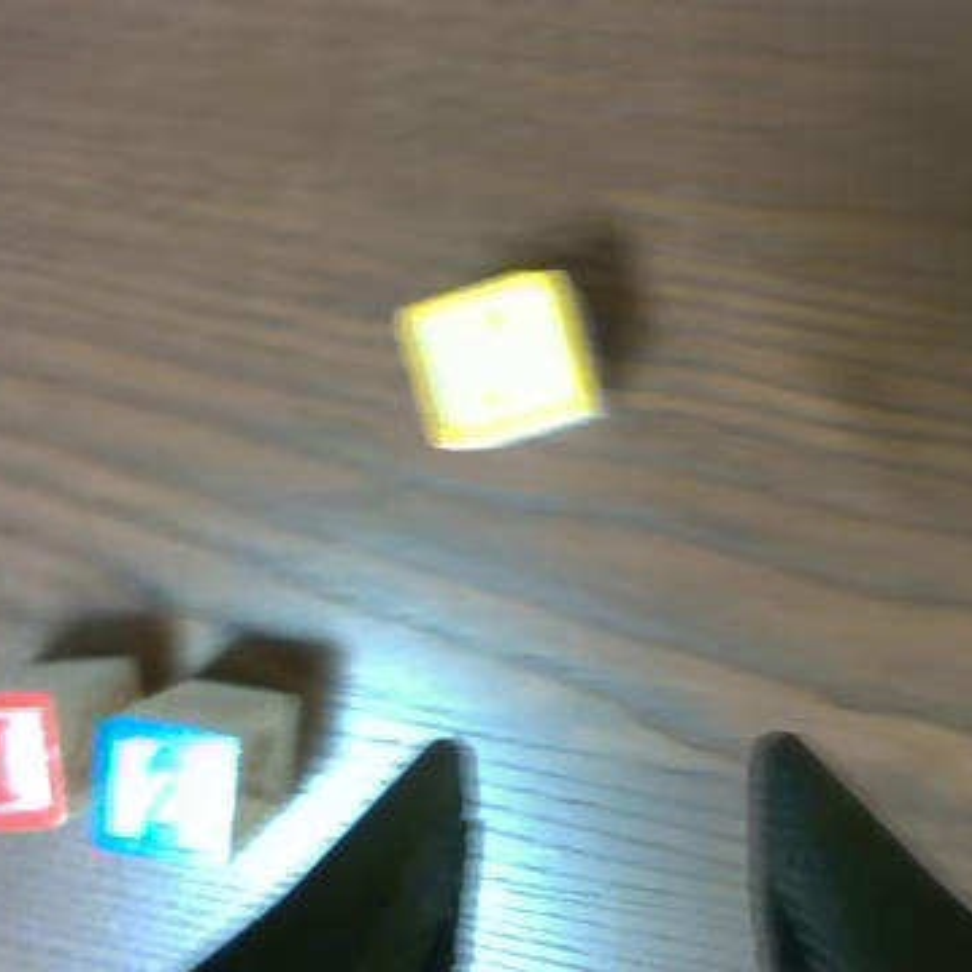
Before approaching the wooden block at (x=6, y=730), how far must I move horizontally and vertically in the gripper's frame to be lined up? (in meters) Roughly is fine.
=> 0.13 left; 0.06 down
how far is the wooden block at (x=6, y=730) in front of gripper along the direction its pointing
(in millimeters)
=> 75
